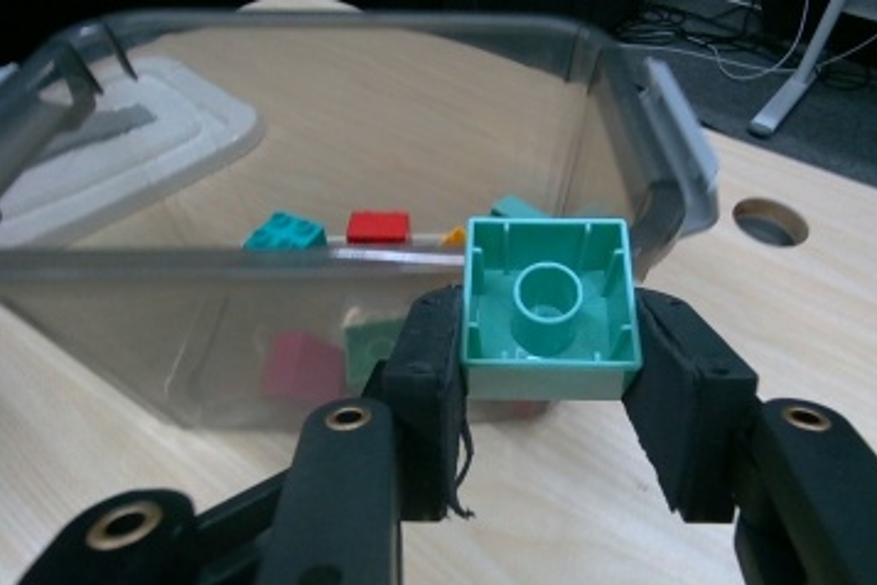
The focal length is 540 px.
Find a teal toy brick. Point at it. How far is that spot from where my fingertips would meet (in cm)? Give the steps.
Where the fingertips would meet: pixel (542, 325), depth ≈ 11.2 cm
Teal toy brick: pixel (288, 232), depth ≈ 29.8 cm
Forward = object depth − fingertip depth = 29.8 − 11.2 = 18.6 cm
Right of the fingertips ≈ -12.7 cm
Down from the fingertips ≈ -4.1 cm
Distance = √(forward² + right² + down²) = √(18.6² + (-12.7)² + (-4.1)²) = 22.9 cm
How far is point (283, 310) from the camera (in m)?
0.168
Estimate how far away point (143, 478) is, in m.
0.232
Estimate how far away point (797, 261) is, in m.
0.336
